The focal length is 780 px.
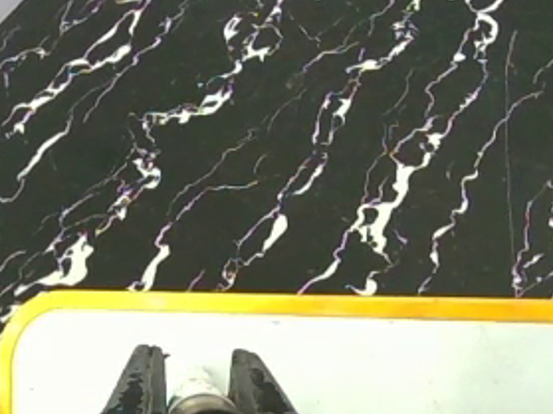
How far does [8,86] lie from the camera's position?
606mm

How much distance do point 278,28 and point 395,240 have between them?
0.684ft

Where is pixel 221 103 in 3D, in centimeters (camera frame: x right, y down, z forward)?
(-3.9, -6.9, 53.6)

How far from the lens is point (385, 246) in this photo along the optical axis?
1.422ft

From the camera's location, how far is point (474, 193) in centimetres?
44.2

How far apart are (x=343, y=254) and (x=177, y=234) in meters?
0.105

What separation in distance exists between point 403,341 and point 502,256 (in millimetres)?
226

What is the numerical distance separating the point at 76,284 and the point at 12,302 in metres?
0.043

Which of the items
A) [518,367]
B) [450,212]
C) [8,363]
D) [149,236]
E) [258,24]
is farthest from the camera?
[258,24]

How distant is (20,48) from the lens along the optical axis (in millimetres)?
633

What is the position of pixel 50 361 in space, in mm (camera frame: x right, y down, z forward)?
(-72, 49, 239)

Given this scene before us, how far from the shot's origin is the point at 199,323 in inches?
9.12

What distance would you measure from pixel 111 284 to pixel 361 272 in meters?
0.149

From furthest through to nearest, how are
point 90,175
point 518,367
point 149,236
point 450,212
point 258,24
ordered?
1. point 258,24
2. point 90,175
3. point 149,236
4. point 450,212
5. point 518,367

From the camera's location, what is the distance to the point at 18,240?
0.501 metres

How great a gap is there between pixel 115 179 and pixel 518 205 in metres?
0.252

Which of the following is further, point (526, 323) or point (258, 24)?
point (258, 24)

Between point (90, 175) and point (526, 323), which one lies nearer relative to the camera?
point (526, 323)

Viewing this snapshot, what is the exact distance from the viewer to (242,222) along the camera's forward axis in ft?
1.531

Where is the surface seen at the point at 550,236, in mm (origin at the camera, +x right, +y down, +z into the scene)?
(141, 16, 415)

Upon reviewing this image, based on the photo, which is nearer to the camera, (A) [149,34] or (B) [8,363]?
(B) [8,363]

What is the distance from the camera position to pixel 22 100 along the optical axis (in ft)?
1.941

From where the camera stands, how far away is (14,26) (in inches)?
25.83
